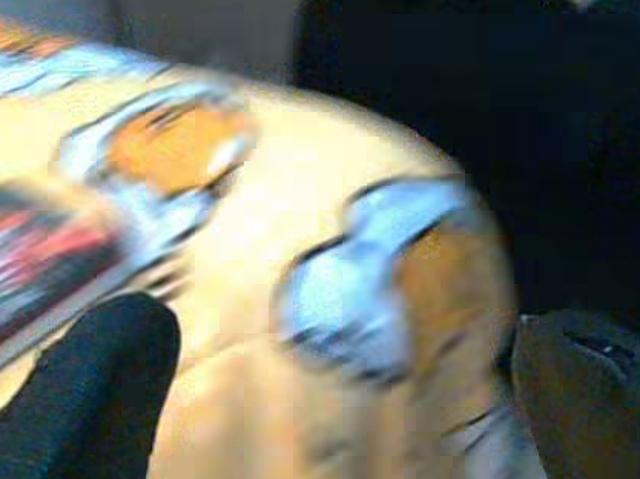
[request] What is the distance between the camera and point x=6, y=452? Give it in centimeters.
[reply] 5.9 centimetres
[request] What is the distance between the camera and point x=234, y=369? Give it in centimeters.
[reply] 30.0 centimetres
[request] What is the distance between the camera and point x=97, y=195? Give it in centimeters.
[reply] 39.6 centimetres
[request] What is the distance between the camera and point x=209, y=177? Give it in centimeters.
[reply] 40.8 centimetres
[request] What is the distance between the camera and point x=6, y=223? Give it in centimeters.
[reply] 36.1 centimetres
